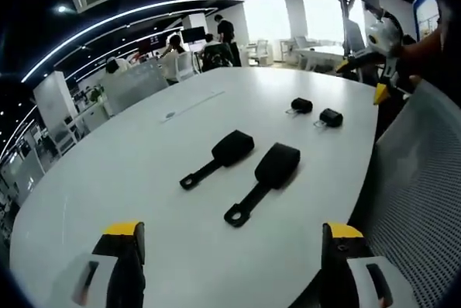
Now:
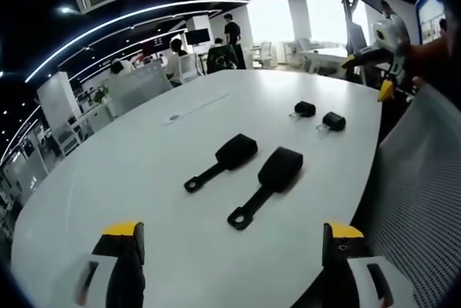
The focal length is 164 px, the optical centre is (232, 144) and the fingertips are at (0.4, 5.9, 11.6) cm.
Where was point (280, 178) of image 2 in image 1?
[277, 175]
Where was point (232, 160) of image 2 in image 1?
[229, 157]
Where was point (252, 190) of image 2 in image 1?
[249, 187]
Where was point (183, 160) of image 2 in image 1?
[178, 158]
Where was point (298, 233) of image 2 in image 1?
[296, 230]
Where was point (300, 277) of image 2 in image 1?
[299, 276]
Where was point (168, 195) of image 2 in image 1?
[164, 193]
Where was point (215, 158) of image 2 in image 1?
[211, 155]
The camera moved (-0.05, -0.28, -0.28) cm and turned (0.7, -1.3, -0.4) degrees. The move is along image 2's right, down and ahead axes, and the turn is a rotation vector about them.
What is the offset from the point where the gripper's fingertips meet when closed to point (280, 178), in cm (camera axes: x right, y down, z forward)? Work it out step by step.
In image 1: (277, 175)
Lens distortion: small
With the camera's turn undone = (277, 175) rotated by (-0.7, 1.3, 0.4) degrees = (281, 178)
Parallax in x = 281 - 280 = 1 px, too small to triangulate
Depth by eye ~ 23.5 cm
Right of the camera ~ 7.2 cm
Down from the camera ~ 5.2 cm
From the fingertips = (right, down, depth) - fingertips = (7.2, 5.2, 23.5) - (0.4, 5.9, 11.6) = (6.8, -0.7, 11.9) cm
Between the fingers? no
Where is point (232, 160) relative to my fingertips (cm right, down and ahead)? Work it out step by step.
In image 1: (229, 157)
Lens distortion: small
With the camera's turn undone = (229, 157) rotated by (-0.7, 1.3, 0.4) degrees = (233, 159)
Parallax in x = 233 - 232 = 1 px, too small to triangulate
Depth by eye ~ 30.0 cm
Right of the camera ~ 0.0 cm
Down from the camera ~ 3.1 cm
From the fingertips = (right, down, depth) - fingertips = (0.0, 3.1, 30.0) - (0.4, 5.9, 11.6) = (-0.4, -2.8, 18.4) cm
Between the fingers? no
